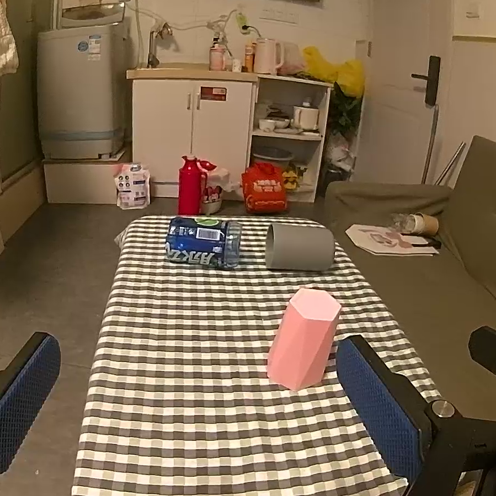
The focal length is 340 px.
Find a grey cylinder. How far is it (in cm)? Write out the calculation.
Pixel: (293, 247)
Edge pixels: (299, 270), (301, 225)
Apparent span = sqrt((301 - 299)^2 + (270 - 225)^2) = 45 px
Physical span: about 6.8 cm
Depth = focal length * physical span / apparent span = 340 * 6.8 / 45 = 51.4 cm
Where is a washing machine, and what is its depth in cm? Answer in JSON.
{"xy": [82, 58], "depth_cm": 159.9}
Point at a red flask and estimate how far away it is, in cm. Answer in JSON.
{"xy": [192, 177], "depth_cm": 169.5}
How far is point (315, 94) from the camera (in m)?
2.00
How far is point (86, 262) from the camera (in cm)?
145.1
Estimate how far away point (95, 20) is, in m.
1.79
